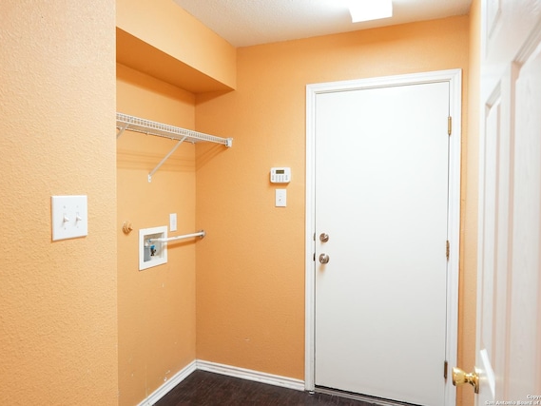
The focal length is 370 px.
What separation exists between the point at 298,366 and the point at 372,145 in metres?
1.59

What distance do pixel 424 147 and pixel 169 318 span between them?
2.01m

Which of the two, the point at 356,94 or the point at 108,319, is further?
the point at 356,94

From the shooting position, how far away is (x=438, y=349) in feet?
7.46

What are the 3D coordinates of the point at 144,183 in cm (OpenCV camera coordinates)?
(-78, -12, 227)

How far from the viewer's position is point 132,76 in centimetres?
216

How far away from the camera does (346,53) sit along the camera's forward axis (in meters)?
2.41

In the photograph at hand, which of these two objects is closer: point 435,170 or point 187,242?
point 435,170

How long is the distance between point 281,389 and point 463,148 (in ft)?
6.43

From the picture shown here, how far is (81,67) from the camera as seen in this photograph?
98 cm

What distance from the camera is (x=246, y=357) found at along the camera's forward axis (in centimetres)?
272

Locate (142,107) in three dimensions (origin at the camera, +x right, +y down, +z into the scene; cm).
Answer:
(-78, -58, 223)

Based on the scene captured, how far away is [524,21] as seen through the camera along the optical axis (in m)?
0.54

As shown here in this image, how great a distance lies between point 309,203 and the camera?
251 centimetres

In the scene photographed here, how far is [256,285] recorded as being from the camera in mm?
2678

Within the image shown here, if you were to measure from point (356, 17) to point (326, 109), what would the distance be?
0.58 metres

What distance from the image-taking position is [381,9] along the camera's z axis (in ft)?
6.63

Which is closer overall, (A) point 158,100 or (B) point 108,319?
(B) point 108,319

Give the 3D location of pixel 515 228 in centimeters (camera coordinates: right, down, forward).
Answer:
(38, 4, 59)

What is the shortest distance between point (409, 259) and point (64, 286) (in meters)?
1.96

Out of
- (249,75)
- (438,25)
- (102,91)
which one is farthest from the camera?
(249,75)

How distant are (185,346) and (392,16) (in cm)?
261

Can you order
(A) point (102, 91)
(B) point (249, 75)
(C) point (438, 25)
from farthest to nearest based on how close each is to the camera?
(B) point (249, 75) > (C) point (438, 25) > (A) point (102, 91)
